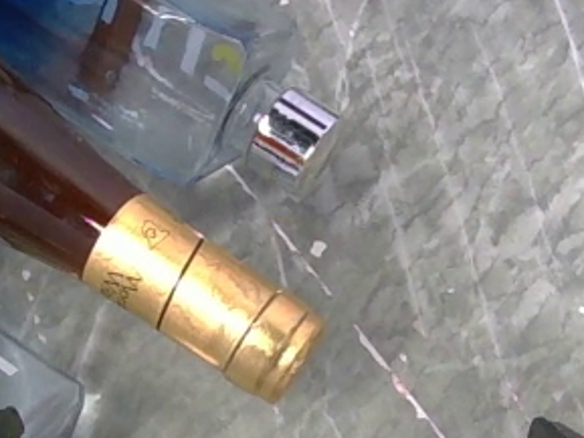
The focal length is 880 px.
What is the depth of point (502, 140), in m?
0.40
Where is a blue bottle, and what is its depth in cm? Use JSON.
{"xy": [148, 47], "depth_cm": 29.7}
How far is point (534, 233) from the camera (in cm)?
38.7
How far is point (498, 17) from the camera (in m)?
0.41
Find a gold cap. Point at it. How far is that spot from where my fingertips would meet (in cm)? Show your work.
Where the fingertips would meet: pixel (273, 437), depth ≈ 14.9 cm
Gold cap: pixel (158, 269), depth ≈ 23.0 cm
Ahead = object depth − fingertip depth = 23.0 − 14.9 = 8.1 cm
Right of the fingertips ≈ -3.3 cm
Down from the fingertips ≈ -3.5 cm
Distance = √(ahead² + right² + down²) = √(8.1² + (-3.3)² + (-3.5)²) = 9.4 cm
